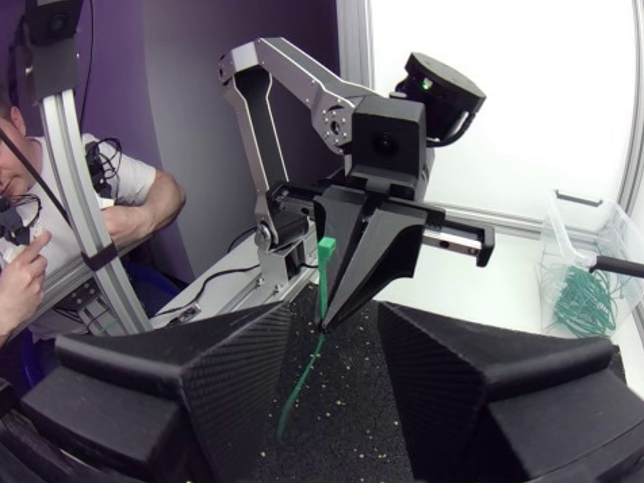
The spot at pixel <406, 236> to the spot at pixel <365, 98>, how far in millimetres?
About 92 millimeters, straight-line.
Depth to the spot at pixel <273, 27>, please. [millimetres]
Roughly 1592 millimeters from the viewpoint.
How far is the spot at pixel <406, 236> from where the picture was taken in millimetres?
Estimated at 179 millimeters.
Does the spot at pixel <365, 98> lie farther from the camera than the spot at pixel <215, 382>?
yep
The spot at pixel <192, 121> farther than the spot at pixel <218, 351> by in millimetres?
By about 1303 millimeters.
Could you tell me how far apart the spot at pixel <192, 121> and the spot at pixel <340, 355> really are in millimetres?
Around 1398 millimeters.
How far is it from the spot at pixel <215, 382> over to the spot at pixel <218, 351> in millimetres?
It comes to 8 millimeters.
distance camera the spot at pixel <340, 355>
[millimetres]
Estimated at 418 millimeters.
